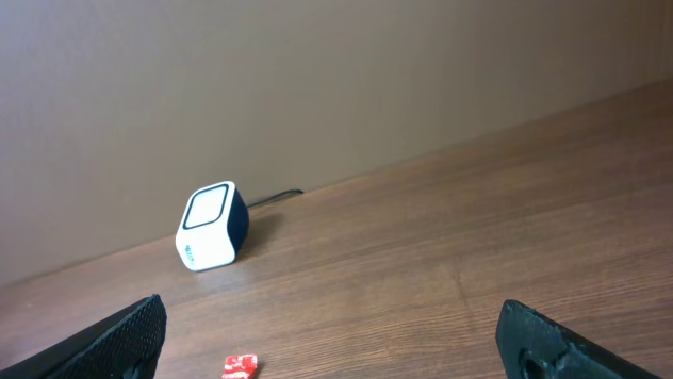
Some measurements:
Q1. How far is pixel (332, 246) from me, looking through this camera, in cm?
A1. 45.7 cm.

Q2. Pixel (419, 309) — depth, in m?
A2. 0.320 m.

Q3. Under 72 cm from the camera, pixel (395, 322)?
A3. Yes.

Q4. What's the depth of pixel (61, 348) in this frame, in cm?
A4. 6.3 cm.

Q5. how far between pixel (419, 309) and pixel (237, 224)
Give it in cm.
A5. 31.1 cm.

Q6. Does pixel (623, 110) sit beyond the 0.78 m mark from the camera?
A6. No.

